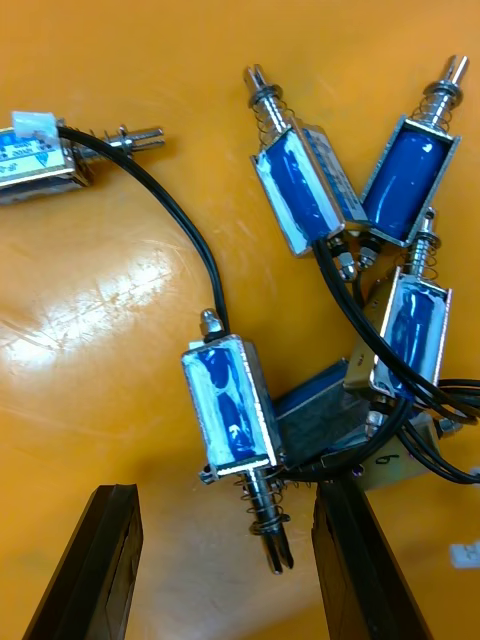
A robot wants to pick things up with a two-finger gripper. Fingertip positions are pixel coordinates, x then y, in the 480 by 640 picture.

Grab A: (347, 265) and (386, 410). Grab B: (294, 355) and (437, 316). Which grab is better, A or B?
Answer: B

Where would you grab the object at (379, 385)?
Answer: [[259, 290], [429, 241]]

